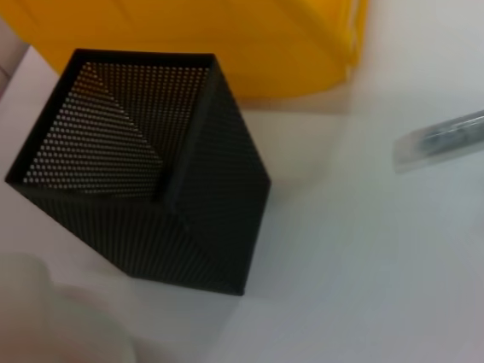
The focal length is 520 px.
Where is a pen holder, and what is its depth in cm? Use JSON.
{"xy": [145, 184], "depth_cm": 30.0}
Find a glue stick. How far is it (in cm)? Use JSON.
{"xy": [477, 128], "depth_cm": 28.9}
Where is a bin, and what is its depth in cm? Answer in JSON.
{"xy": [213, 22], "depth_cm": 28.5}
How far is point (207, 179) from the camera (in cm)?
22.0
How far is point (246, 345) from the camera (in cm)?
26.6
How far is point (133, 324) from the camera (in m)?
0.287
